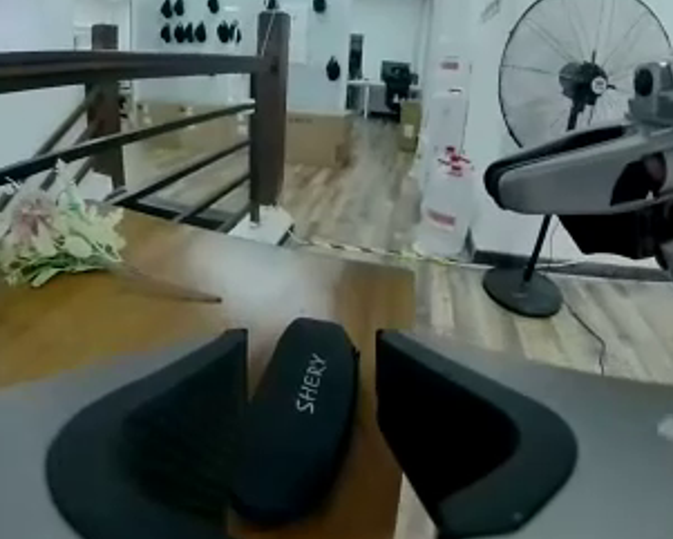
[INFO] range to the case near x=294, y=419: 0.21 m
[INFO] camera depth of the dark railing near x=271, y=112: 1.62 m
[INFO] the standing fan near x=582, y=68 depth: 1.01 m
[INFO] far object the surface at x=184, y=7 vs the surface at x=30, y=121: the surface at x=184, y=7
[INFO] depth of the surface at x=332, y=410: 0.22 m
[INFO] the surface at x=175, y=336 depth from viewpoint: 0.32 m
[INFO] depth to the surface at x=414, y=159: 3.38 m
